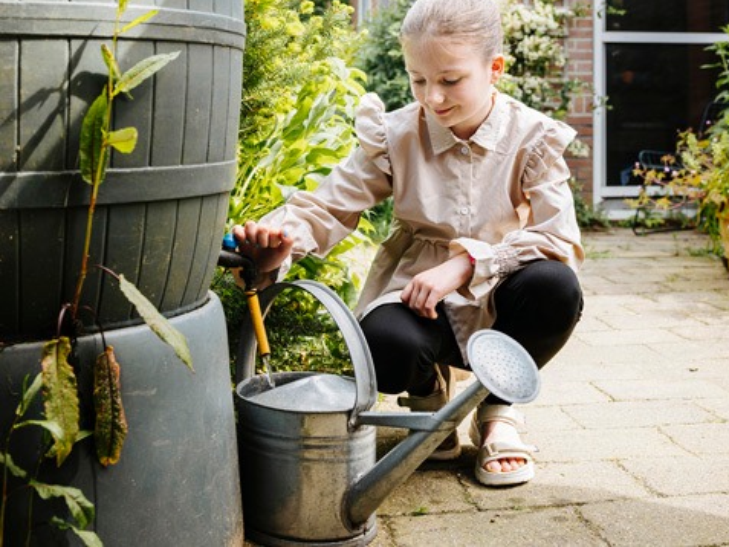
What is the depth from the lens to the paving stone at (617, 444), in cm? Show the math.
Edges: (531, 447), (673, 443)
Physical size across the view ≈ 32.7 cm
Size in pixels = sqrt((673 - 531)^2 + (447 - 443)^2) = 142 px
Focal length ≈ 1080 px
Distance from the camera = focal length * physical size / size in pixels = 1080 * 32.7 / 142 = 248.7 cm
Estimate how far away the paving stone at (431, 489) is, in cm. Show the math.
Edges: (378, 512), (472, 507)
Physical size across the view ≈ 18.5 cm
Size in pixels = sqrt((472 - 378)^2 + (512 - 507)^2) = 94 px
Distance from the camera = focal length * physical size / size in pixels = 1080 * 18.5 / 94 = 212.6 cm
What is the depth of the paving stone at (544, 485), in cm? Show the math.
Edges: (470, 499), (631, 497)
Physical size across the view ≈ 32.4 cm
Size in pixels = sqrt((631 - 470)^2 + (499 - 497)^2) = 161 px
Distance from the camera = focal length * physical size / size in pixels = 1080 * 32.4 / 161 = 217.3 cm
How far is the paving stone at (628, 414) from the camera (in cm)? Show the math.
Edges: (569, 416), (707, 412)
Physical size across the view ≈ 35.2 cm
Size in pixels = sqrt((707 - 569)^2 + (416 - 412)^2) = 138 px
Distance from the camera = focal length * physical size / size in pixels = 1080 * 35.2 / 138 = 275.5 cm
